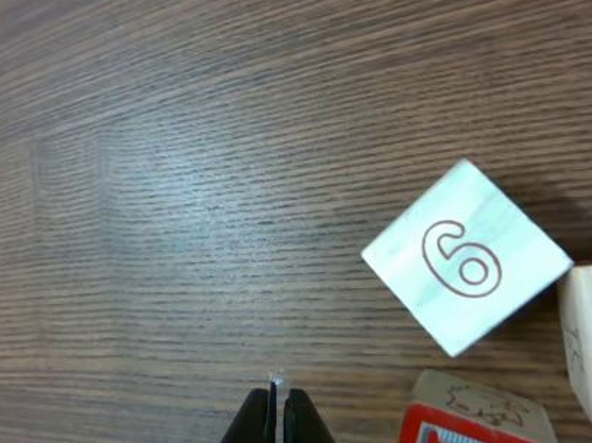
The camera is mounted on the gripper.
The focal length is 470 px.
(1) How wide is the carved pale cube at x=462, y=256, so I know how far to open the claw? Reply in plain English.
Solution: Side to side, the width of the carved pale cube at x=462, y=256 is about 3.0 cm.
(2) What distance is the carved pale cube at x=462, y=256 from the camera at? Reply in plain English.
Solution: The carved pale cube at x=462, y=256 is at a depth of 9.6 cm.
